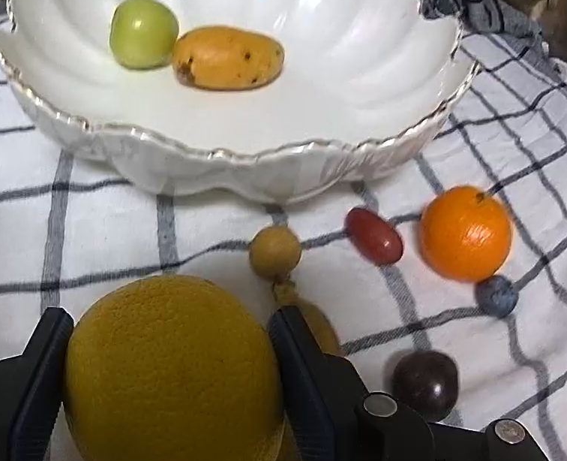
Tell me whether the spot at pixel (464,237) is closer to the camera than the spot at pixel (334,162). No
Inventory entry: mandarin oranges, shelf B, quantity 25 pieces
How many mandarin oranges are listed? 25 pieces
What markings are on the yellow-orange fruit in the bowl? dark spots
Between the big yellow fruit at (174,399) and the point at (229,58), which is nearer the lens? The big yellow fruit is nearer the lens.
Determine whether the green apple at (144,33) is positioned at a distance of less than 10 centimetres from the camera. No
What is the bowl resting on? a checked cloth
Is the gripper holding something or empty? holding a yellow fruit
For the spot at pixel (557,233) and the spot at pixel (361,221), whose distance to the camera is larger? The spot at pixel (557,233) lies farther out.
